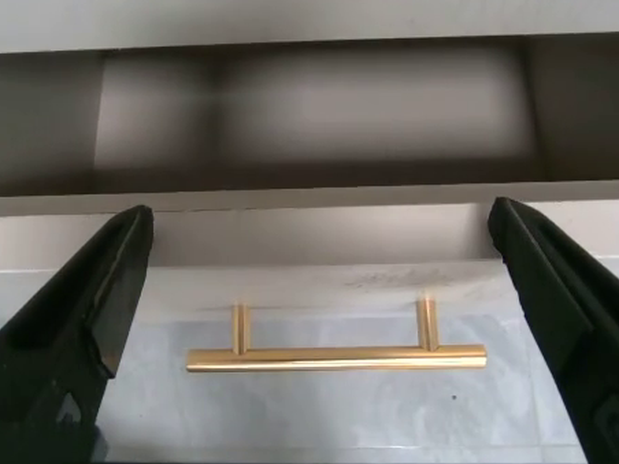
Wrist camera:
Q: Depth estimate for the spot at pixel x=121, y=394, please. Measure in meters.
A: 0.616
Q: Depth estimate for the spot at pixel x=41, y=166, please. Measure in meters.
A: 0.260
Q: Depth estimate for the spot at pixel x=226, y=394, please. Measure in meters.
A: 0.629
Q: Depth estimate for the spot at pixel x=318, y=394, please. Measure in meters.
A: 0.641
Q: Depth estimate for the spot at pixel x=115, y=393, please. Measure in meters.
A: 0.616
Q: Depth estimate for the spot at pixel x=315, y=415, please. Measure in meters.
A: 0.639
